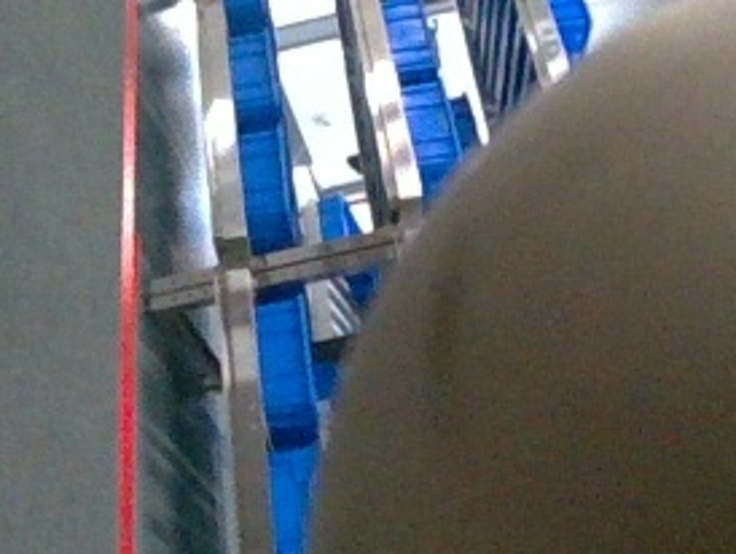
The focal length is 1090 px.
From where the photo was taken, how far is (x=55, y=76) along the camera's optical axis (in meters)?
0.692

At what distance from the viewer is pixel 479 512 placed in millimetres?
76

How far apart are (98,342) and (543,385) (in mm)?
616

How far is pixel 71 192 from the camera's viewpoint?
2.209 feet

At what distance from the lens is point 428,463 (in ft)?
0.267

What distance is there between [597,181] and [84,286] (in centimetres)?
61.1

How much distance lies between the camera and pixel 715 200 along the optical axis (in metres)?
0.070

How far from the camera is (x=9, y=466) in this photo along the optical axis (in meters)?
0.510

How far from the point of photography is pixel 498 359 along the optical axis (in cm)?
7.7

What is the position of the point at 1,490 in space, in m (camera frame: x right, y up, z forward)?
(-0.164, -0.096, 0.499)

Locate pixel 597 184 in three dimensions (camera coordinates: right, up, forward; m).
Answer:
(0.016, 0.007, 0.076)

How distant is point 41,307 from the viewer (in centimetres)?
59.1

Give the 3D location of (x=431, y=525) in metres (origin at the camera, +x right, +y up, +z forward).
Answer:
(0.005, -0.018, 0.080)

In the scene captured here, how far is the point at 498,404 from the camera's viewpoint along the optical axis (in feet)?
0.249
